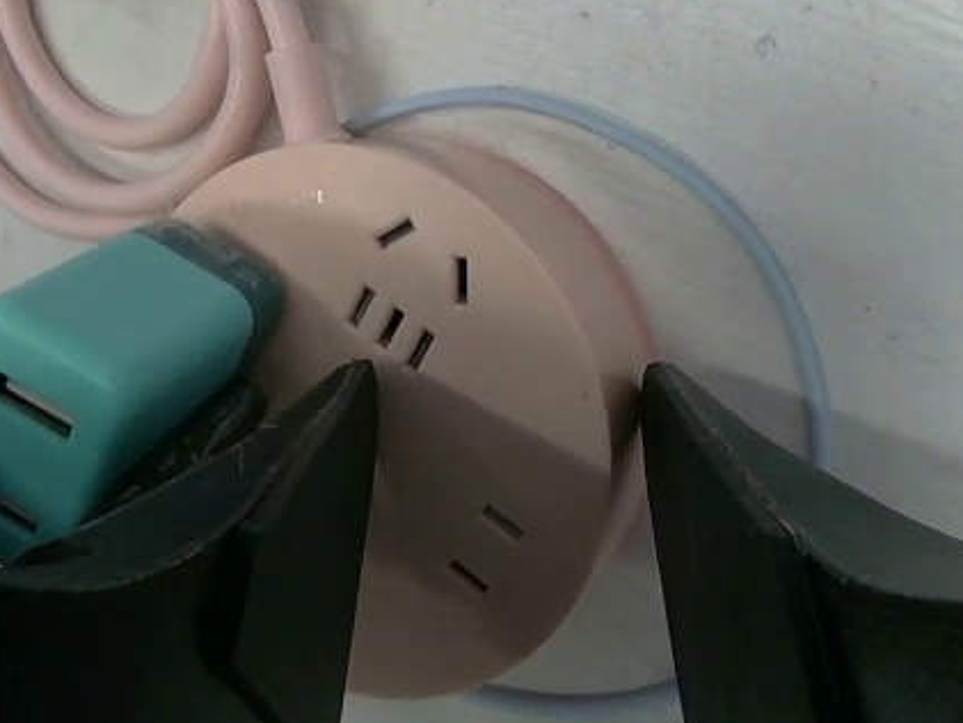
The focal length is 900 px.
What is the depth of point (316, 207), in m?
0.149
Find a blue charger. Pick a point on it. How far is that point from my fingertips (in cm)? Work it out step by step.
Where the fingertips would meet: pixel (510, 386), depth: about 14.9 cm
Blue charger: pixel (81, 364), depth: about 11.5 cm
Forward = object depth - fingertip depth = 11.5 - 14.9 = -3.4 cm
Right of the fingertips: about -5.5 cm
Down from the fingertips: about -0.7 cm
Distance = sqrt(forward^2 + right^2 + down^2) = sqrt((-3.4)^2 + (-5.5)^2 + (-0.7)^2) = 6.5 cm
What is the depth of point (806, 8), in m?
0.142
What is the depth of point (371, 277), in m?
0.148
